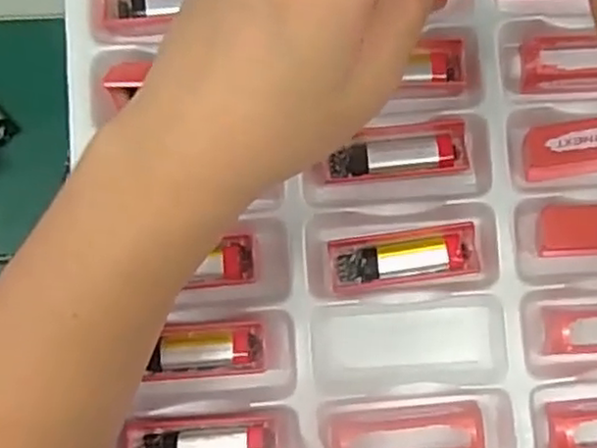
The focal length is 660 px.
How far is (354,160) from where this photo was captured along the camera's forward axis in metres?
0.368

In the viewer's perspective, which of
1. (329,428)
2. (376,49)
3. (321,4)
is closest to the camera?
(321,4)

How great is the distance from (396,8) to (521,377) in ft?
0.671

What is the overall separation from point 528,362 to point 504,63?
17.1cm

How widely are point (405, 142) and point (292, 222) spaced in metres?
0.075

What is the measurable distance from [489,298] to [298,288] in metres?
0.101

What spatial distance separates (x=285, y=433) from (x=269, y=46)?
217 millimetres

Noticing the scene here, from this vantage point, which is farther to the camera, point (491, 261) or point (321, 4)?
point (491, 261)

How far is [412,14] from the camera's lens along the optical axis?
223 millimetres

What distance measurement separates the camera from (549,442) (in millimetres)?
341

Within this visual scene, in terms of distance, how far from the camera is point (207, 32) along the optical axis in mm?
225

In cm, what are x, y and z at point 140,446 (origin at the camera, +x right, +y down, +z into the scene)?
(-8.3, 12.0, 36.9)

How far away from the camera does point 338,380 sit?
35.2 cm

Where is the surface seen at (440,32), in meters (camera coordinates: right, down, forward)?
(0.080, -0.106, 0.367)

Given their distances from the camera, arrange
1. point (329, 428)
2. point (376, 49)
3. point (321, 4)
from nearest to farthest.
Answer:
1. point (321, 4)
2. point (376, 49)
3. point (329, 428)

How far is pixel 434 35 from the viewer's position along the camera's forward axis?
14.47 inches

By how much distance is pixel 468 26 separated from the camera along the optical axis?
36.4 cm

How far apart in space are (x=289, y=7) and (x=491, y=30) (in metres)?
0.200

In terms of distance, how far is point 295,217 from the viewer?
358mm

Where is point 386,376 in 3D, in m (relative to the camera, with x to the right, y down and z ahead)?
(0.048, 0.083, 0.354)

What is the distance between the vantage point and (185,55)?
23.1cm

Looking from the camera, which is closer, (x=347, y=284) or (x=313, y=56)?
(x=313, y=56)
